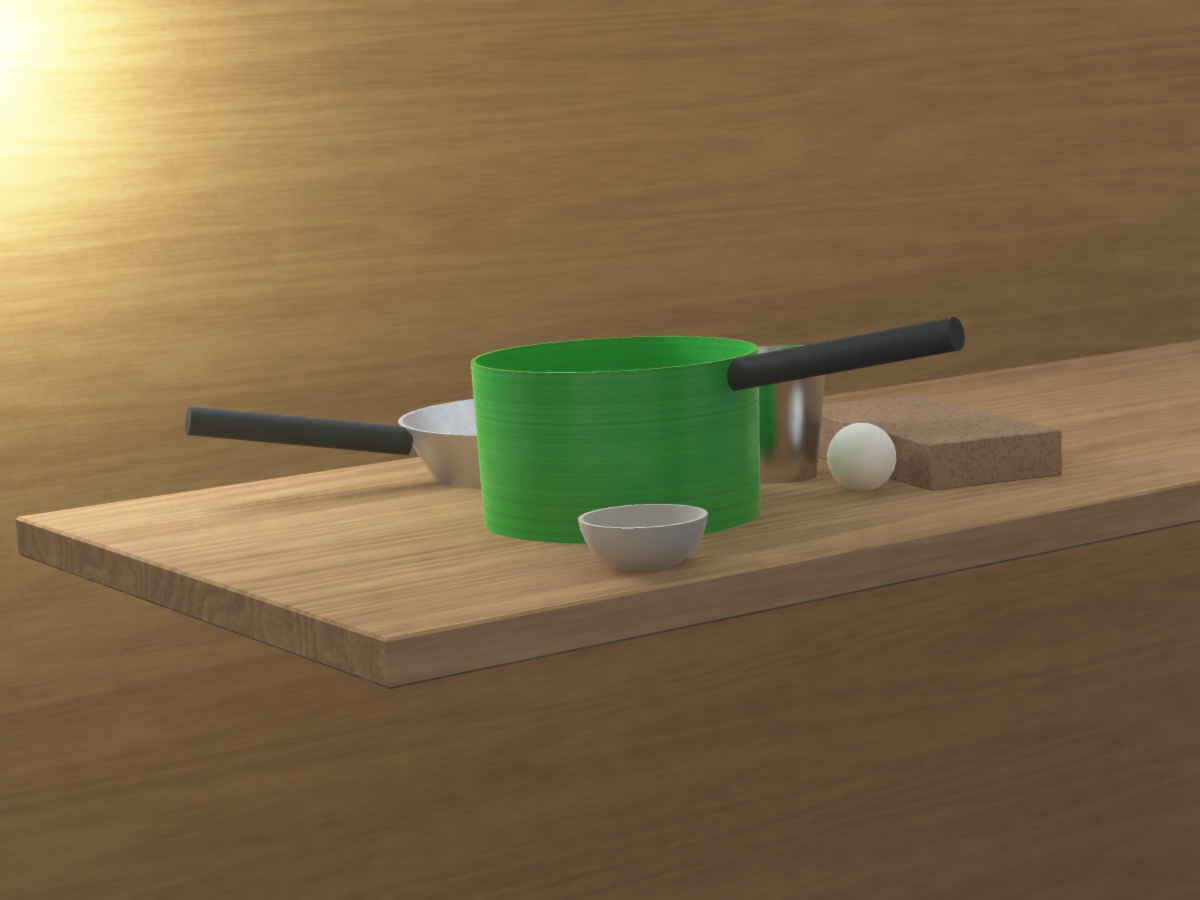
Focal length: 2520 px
the pot at (645, 421) to the ball at (861, 457) dist (metres) ... 0.2
the box at (950, 442) camera range (metres) ... 1.8
lens-to-pot at (645, 421) distance (metres) ... 1.7
the bowl at (643, 535) camera range (metres) ... 1.5
the ball at (861, 457) observed depth (metres) ... 1.8
depth at the point at (319, 426) (metres) ... 1.9
the point at (1013, 479) depth (metres) ... 1.8
the point at (281, 393) depth estimate (metres) ... 2.2
